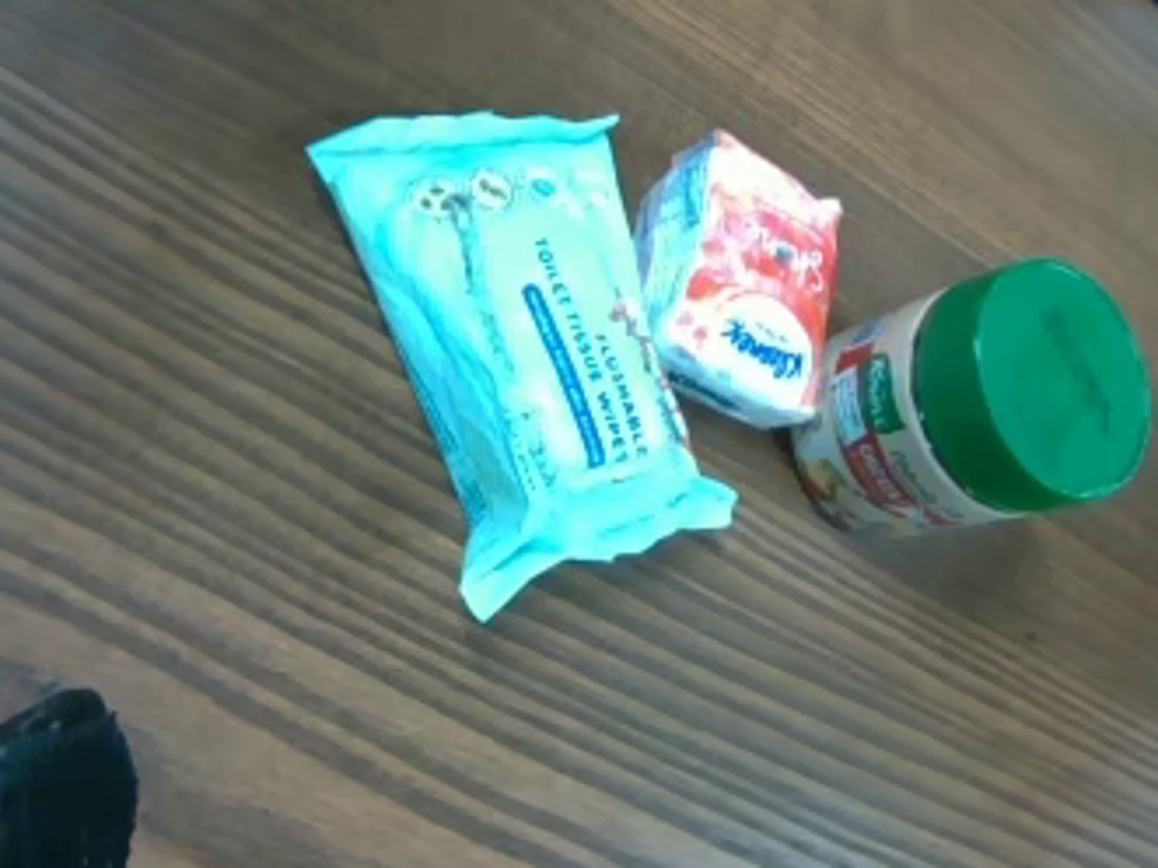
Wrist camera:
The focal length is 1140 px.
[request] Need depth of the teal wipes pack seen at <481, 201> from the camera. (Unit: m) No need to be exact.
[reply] Approximately 0.28 metres.
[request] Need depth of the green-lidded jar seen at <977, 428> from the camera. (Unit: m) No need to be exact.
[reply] Approximately 0.29 metres.
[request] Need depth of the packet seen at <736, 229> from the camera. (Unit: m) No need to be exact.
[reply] Approximately 0.32 metres.
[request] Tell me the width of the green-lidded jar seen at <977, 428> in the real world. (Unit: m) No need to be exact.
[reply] That'd be about 0.06 metres.
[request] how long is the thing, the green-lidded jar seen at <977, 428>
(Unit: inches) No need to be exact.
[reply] Around 4 inches, longest side.
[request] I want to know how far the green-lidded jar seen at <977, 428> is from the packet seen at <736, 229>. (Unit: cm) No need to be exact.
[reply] Estimated: 9 centimetres.
